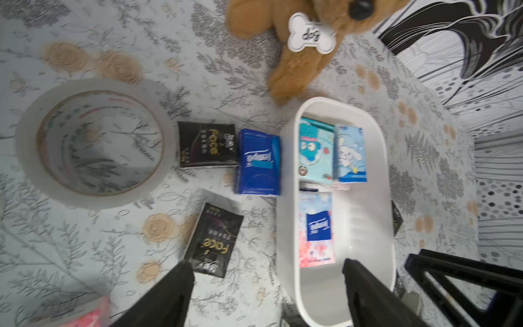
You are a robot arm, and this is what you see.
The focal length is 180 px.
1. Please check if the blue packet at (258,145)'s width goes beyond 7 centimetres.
no
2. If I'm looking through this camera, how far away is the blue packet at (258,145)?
Approximately 22.3 centimetres.
